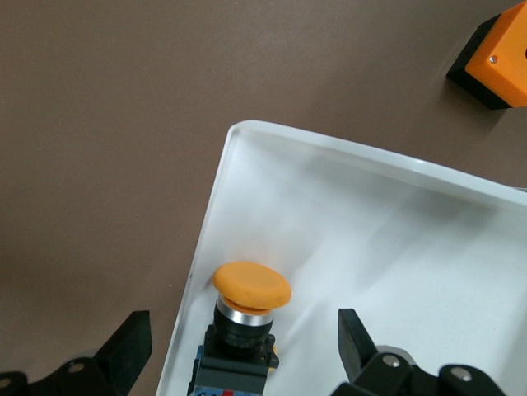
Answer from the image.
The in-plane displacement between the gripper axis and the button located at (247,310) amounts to 0.2 cm to the right and 0.9 cm up.
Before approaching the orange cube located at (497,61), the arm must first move 24.4 cm to the right and 17.8 cm up.
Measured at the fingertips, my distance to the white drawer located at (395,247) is 8.9 cm.
